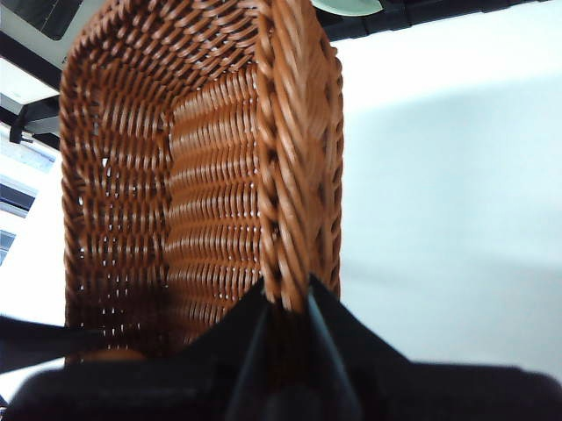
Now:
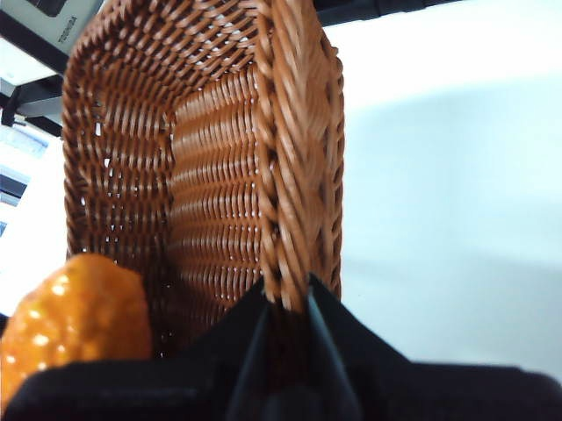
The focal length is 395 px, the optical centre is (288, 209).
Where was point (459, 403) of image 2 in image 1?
on the gripper
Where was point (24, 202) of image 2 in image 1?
[31, 214]
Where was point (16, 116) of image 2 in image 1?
[23, 133]
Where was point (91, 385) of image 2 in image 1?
on the gripper
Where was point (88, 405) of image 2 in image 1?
on the gripper
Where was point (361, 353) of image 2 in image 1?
on the gripper
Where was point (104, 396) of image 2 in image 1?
on the gripper
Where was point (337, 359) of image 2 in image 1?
on the gripper
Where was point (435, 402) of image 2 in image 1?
on the gripper
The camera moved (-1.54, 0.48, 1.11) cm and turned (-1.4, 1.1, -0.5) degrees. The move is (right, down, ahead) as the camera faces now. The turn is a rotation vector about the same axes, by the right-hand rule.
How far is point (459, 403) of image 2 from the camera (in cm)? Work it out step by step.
Same point in image 1: it moves with the camera, so can't triangulate
Depth ≈ 5.3 cm
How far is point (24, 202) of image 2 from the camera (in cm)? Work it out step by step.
Same point in image 1: (31, 214)
Lens distortion: small
Corrected for the turn = (31, 214) rotated by (1.4, -1.1, 0.5) degrees = (20, 202)
Parallax in x = 20 - 24 = -4 px, too small to triangulate
Depth ≈ 86.5 cm
